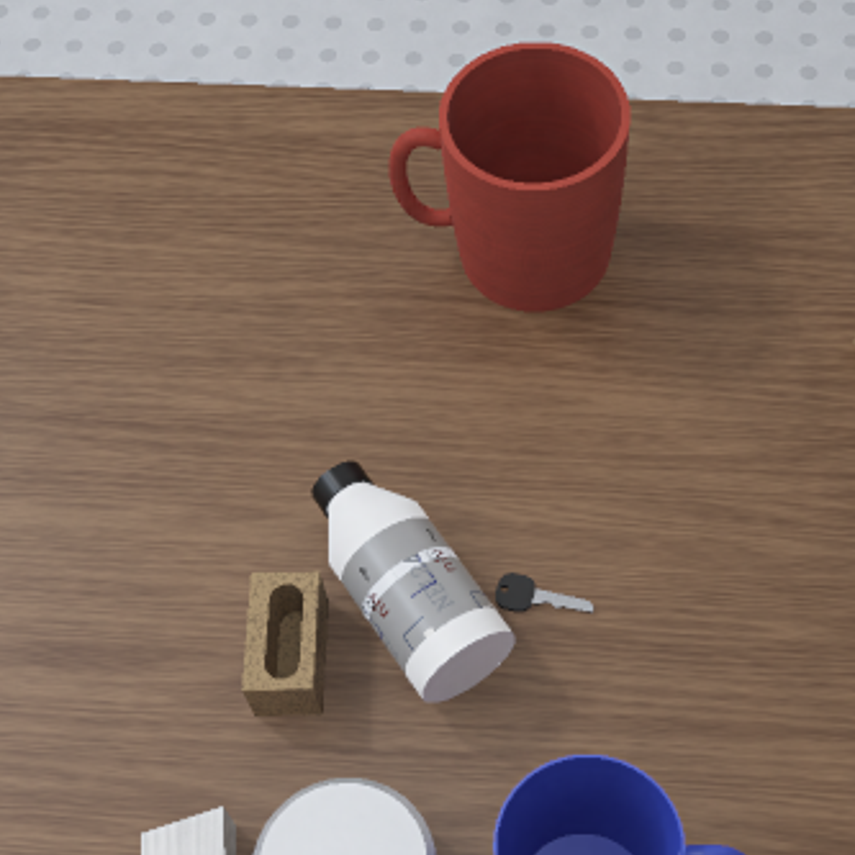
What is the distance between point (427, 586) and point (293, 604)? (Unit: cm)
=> 8 cm.
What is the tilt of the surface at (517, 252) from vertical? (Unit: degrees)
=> 3 deg.
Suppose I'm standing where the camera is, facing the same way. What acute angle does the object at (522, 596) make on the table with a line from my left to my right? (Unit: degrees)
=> 16 deg.
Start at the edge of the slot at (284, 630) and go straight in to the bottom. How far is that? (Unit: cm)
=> 3 cm.
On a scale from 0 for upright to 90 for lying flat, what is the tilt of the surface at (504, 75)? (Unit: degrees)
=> 1 deg.
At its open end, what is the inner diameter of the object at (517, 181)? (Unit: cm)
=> 9 cm.
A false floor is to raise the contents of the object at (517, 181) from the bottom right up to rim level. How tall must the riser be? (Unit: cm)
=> 11 cm.
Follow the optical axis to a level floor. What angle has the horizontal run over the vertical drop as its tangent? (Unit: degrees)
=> 31 deg.
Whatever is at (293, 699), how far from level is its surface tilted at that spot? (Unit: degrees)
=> 88 deg.
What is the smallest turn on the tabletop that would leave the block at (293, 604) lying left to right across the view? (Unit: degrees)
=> 89 deg.
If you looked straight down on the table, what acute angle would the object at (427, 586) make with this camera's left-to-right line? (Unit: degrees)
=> 58 deg.
